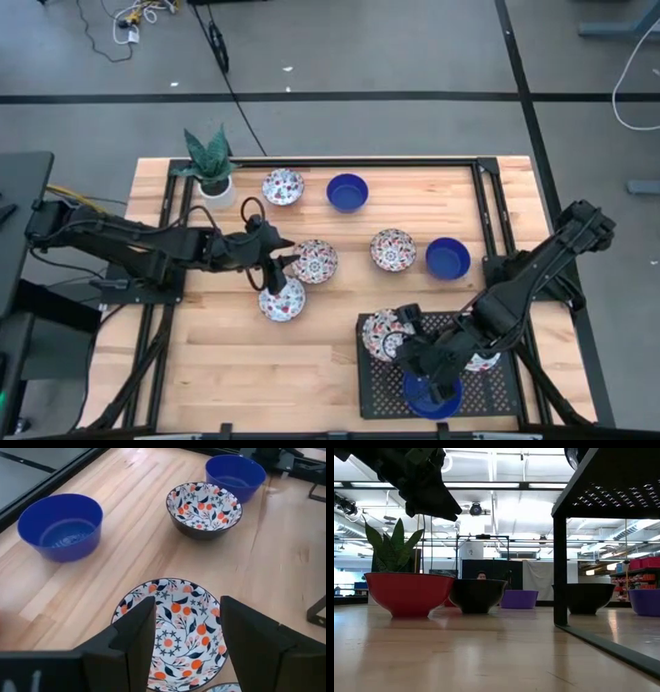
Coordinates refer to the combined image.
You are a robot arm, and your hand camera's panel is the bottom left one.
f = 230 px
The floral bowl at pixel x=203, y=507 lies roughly 32 centimetres from the fingertips.
